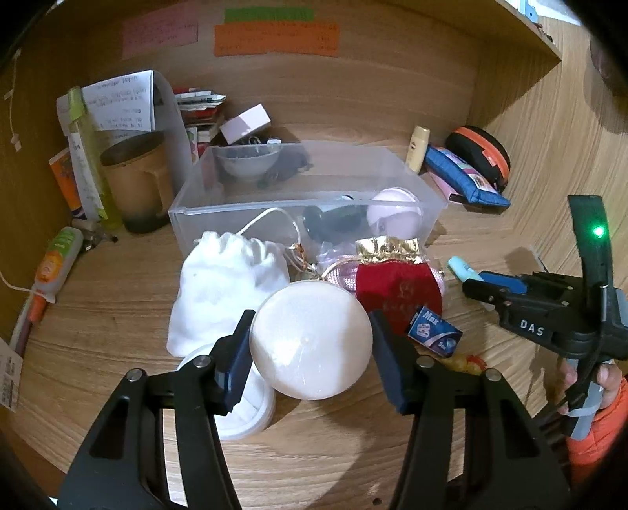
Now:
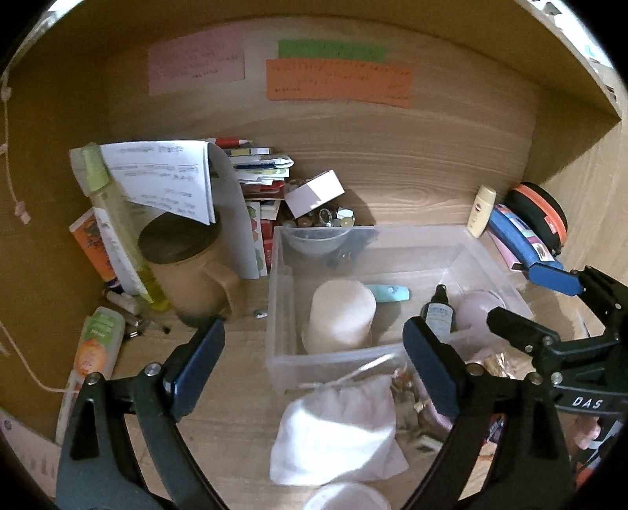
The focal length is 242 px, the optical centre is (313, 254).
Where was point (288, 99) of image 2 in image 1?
[231, 55]
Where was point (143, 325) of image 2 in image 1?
[97, 239]
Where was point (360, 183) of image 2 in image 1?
[293, 122]
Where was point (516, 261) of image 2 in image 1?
[453, 192]
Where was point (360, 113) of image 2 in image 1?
[291, 62]
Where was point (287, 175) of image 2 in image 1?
[218, 104]
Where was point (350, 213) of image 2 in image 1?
[279, 141]
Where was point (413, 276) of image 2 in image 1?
[339, 192]
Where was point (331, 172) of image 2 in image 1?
[259, 105]
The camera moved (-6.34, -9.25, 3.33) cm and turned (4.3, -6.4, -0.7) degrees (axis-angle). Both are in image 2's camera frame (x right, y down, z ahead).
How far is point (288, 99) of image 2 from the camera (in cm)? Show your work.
Match in image 1: (231, 55)
Lens distortion: too large to triangulate
Depth by eye ≈ 27.6 cm
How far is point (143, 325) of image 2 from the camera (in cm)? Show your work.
Match in image 1: (97, 239)
Lens distortion: too large to triangulate
Depth by eye ≈ 23.4 cm
